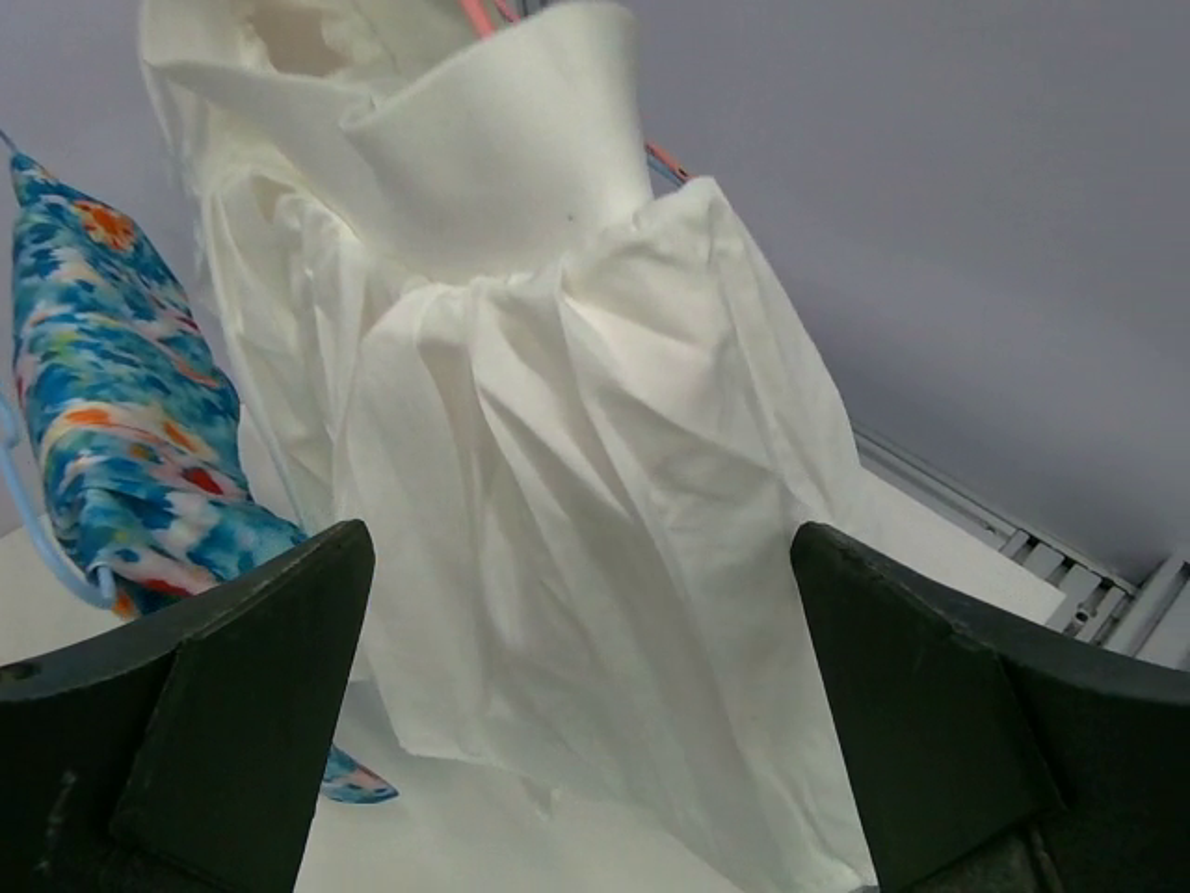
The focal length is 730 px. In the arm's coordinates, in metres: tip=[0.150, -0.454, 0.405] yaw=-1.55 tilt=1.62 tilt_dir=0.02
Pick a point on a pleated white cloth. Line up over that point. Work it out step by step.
Pleated white cloth: pixel (558, 484)
Where the gripper would land: (591, 575)
Gap right in the image: about -0.007 m
Gap up in the image: about 0.011 m
Image right, in the arm's axes = (cos(yaw), sin(yaw)) = (cos(-1.55), sin(-1.55)) = (0.021, -1.000)
Image up, in the arm's axes = (-sin(yaw), cos(yaw)) = (1.000, 0.021)
Move = gap right * image right + gap up * image up = -0.007 * (0.021, -1.000) + 0.011 * (1.000, 0.021) = (0.011, 0.007) m
Goal = tip + move = (0.150, -0.454) + (0.011, 0.007) = (0.161, -0.447) m
Length of the move = sqrt(0.011^2 + 0.007^2) = 0.013 m
Lined up to begin with (within 0.02 m)? 0.013 < 0.02, so yes
